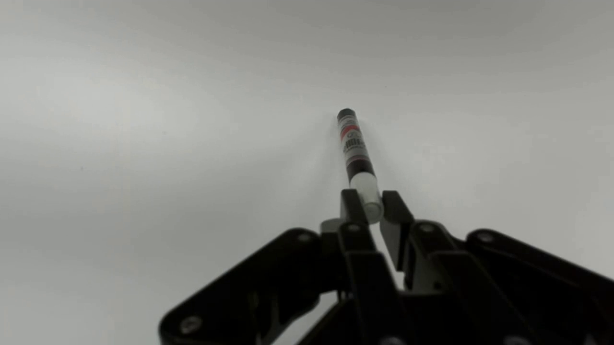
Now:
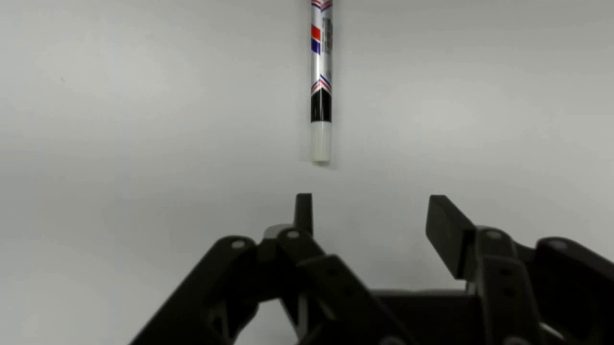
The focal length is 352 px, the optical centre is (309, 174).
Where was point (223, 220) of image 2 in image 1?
hidden
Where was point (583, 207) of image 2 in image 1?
hidden
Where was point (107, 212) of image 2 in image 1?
[112, 293]
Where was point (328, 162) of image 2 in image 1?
hidden
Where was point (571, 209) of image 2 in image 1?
hidden
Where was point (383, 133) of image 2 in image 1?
hidden
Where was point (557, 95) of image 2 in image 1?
[521, 193]
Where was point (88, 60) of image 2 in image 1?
[108, 152]
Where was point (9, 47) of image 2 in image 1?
[40, 139]
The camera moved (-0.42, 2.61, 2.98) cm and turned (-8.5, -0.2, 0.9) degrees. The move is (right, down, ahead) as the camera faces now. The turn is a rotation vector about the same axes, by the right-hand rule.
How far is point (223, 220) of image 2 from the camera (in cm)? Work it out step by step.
Match in image 1: hidden, so can't triangulate
Depth: about 25.5 cm
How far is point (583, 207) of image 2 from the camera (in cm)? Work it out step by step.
Match in image 1: hidden, so can't triangulate
Depth: about 23.7 cm
